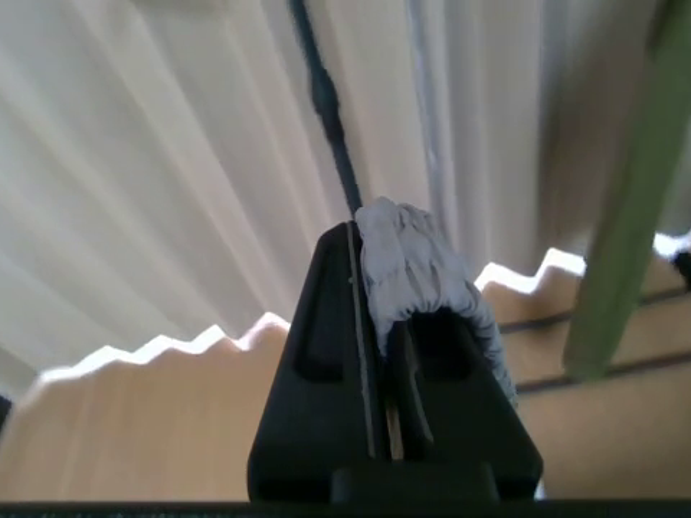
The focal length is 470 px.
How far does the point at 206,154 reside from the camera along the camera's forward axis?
85.9 cm

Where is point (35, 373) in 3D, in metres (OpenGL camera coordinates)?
(-0.955, -0.351, -1.386)

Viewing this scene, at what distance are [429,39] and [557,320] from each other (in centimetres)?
79.6

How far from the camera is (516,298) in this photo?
49.89 inches

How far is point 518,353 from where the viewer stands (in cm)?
117.0

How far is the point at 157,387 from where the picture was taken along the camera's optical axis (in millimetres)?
1369

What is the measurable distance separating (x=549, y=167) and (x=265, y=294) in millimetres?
751

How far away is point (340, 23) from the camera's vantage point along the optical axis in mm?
745

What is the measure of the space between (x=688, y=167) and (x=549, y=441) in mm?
670

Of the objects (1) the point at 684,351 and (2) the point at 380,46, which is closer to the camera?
(2) the point at 380,46

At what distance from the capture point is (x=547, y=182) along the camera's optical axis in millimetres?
1029

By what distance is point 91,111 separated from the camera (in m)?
0.787

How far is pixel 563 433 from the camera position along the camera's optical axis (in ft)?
3.402

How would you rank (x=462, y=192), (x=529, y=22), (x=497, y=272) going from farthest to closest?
(x=497, y=272) → (x=462, y=192) → (x=529, y=22)

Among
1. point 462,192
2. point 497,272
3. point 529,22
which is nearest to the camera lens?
point 529,22

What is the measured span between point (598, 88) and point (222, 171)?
2.350 feet

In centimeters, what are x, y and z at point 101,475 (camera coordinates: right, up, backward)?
(-67.0, -59.3, -124.2)

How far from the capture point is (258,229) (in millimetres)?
1027

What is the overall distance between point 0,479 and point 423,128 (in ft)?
4.906

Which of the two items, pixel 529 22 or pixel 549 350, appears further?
pixel 549 350

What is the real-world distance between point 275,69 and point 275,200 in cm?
29.5

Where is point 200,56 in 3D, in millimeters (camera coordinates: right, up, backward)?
(-231, 321, -728)
